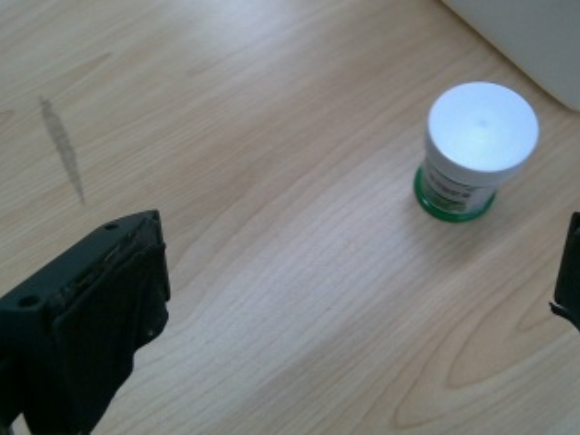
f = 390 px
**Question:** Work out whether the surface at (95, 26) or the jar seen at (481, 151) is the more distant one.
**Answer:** The surface at (95, 26) is further.

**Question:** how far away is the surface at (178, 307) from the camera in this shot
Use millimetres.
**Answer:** 193 millimetres or so.

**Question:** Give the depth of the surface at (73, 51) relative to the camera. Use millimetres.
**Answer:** Roughly 276 millimetres.

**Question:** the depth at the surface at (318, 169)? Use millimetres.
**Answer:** Looks like 208 millimetres.

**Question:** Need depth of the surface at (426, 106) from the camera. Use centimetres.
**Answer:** Looks like 21.0 centimetres.

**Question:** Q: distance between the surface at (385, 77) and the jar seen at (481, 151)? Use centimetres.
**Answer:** About 10.3 centimetres apart.

